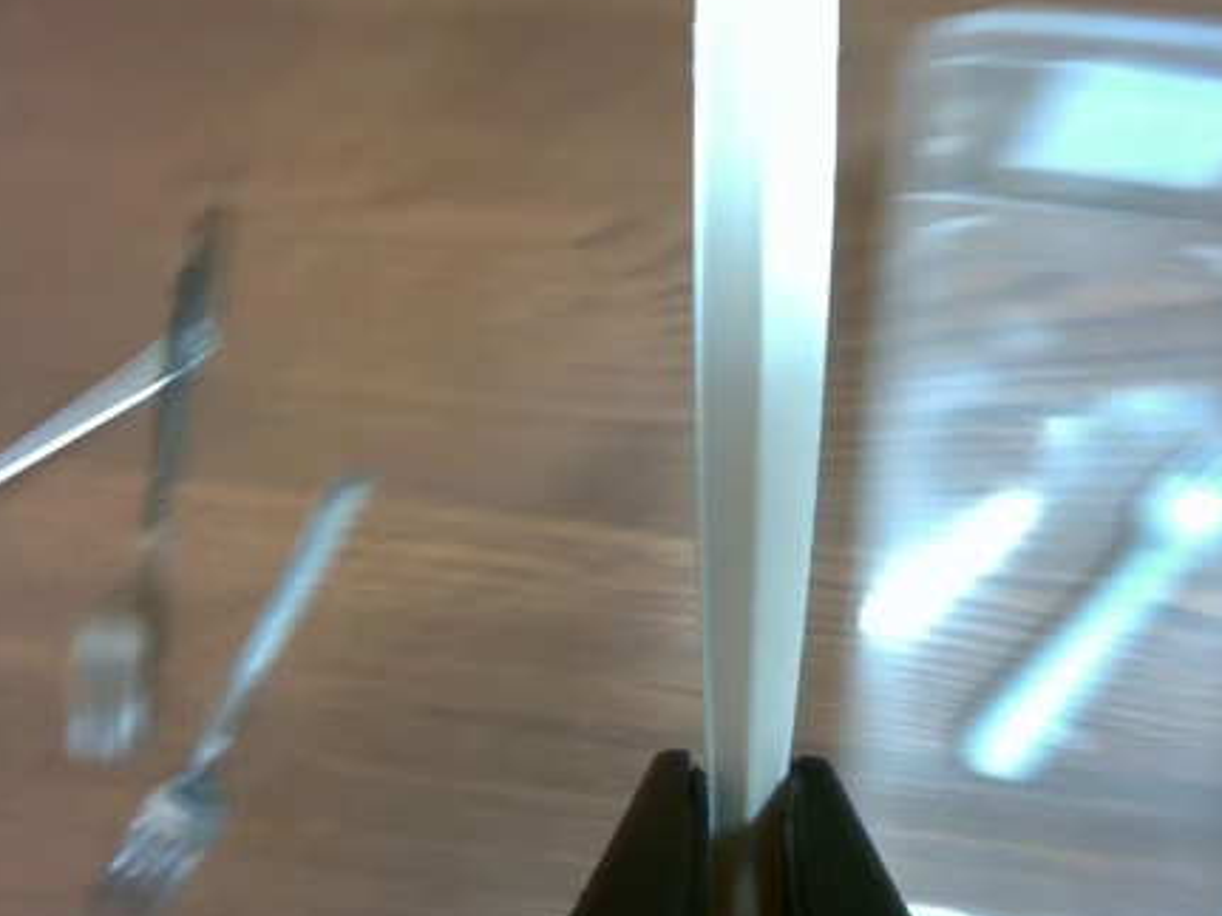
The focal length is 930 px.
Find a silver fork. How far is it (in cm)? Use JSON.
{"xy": [114, 653], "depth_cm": 33.3}
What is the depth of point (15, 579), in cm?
33.5
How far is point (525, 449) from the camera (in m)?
0.349
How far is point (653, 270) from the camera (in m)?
0.361
